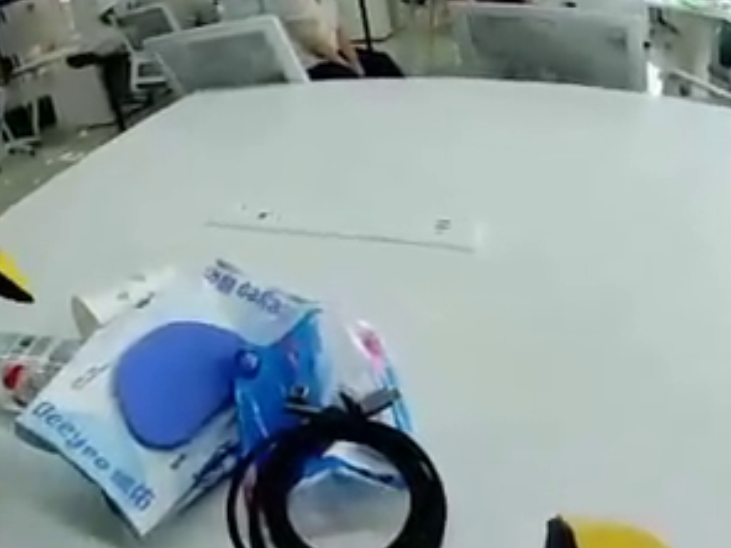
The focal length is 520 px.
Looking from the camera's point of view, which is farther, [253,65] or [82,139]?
[82,139]

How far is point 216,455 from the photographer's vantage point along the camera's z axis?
0.310 meters

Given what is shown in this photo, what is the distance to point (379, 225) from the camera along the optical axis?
0.546 m

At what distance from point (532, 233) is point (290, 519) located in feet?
1.188

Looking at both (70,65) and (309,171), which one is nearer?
(309,171)

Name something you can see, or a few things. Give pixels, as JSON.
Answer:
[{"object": "cable coil", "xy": [337, 509]}]

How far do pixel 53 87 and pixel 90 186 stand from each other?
13.693 feet

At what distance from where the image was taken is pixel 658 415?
0.315m

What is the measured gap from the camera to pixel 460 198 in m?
0.582

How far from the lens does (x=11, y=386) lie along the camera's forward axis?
1.129 feet

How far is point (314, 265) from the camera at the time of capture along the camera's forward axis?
0.498m

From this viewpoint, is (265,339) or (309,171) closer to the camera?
(265,339)

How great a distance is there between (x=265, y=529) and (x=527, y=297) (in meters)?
0.280

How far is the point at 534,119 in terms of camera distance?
78.0 cm

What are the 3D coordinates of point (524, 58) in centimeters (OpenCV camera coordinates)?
(37.2, -47.2, 106.1)

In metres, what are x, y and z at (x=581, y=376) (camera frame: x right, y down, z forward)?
(0.160, 0.071, 0.354)

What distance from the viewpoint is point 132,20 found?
8.471 ft

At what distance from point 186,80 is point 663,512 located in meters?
1.309
